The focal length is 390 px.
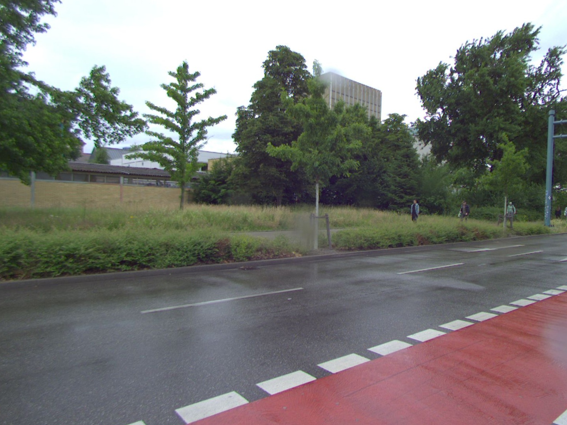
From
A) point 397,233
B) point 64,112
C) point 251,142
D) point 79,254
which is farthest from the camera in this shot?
point 251,142

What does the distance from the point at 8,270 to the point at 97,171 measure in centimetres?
2167

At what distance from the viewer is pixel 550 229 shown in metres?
22.7

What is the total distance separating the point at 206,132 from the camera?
68.5 feet

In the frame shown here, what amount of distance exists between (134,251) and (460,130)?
35.7 meters

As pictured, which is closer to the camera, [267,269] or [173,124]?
[267,269]

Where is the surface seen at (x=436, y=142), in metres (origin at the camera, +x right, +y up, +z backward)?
(15.03, 6.61, -37.11)

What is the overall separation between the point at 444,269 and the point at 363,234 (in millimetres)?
4376

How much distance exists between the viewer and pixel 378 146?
137ft

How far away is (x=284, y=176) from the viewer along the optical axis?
79.6ft

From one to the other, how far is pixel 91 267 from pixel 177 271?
5.73ft

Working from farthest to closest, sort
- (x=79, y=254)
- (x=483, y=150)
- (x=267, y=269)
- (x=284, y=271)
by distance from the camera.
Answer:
1. (x=483, y=150)
2. (x=267, y=269)
3. (x=284, y=271)
4. (x=79, y=254)

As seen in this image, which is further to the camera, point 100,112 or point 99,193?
point 99,193

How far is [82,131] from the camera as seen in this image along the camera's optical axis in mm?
17236

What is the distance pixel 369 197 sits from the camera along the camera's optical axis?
35166mm

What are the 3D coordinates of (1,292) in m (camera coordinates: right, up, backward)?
(-4.95, -1.36, -7.25)

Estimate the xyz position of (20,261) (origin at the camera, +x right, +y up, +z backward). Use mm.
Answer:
(-4980, -899, -7802)

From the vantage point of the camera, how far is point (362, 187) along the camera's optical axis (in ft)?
120

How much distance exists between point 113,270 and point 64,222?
26.1 feet

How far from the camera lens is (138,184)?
29.7 meters

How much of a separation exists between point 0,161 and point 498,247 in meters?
19.7

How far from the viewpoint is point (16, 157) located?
15.7 m
